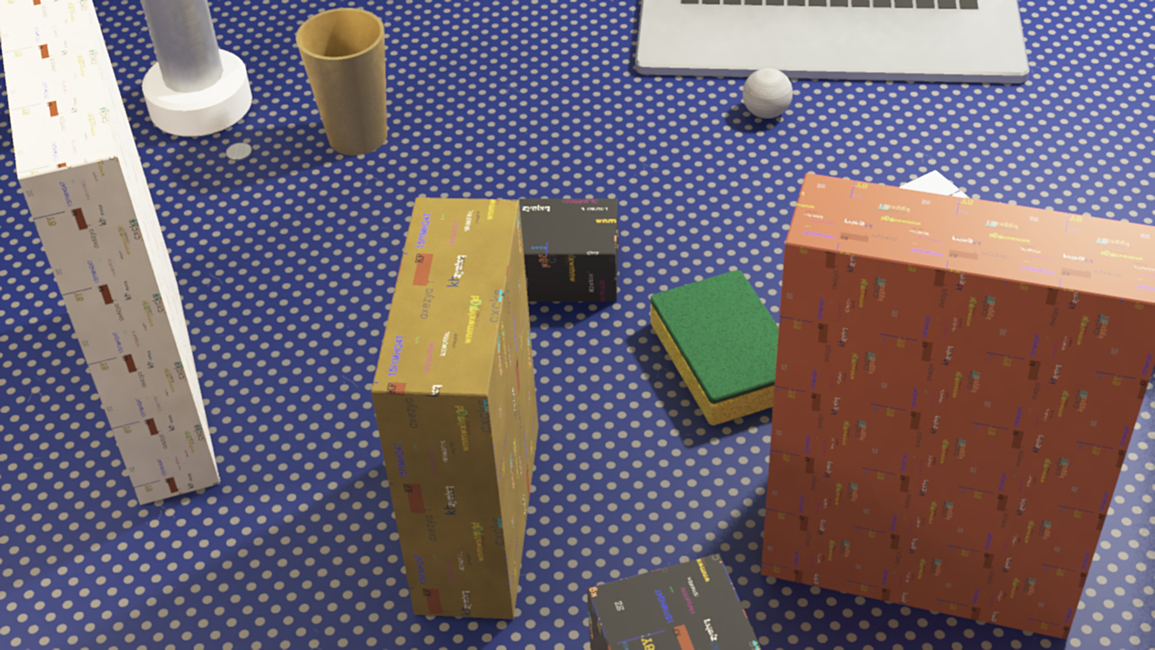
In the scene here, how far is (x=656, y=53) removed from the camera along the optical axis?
1.39 metres

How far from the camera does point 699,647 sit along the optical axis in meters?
0.74

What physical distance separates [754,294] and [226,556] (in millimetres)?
410

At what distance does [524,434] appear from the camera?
40.40 inches

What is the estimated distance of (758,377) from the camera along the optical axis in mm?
1093

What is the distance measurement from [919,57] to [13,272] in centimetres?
76.5

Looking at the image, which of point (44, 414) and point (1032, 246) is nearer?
point (1032, 246)

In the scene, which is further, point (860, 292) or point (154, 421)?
point (154, 421)

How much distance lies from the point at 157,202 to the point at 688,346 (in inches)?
18.36

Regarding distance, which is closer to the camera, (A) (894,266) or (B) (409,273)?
(A) (894,266)

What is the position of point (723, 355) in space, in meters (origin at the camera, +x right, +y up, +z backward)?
(0.101, -0.021, -1.109)

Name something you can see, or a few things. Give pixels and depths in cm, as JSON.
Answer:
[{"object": "ball", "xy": [767, 93], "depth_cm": 130.8}]

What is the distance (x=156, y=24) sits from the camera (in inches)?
50.80

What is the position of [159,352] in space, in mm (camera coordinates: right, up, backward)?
(-258, -17, -986)

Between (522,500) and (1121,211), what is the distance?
54.4 centimetres

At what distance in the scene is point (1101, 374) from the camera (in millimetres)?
812

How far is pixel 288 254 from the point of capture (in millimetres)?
1243

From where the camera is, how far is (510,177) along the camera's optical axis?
129.7cm
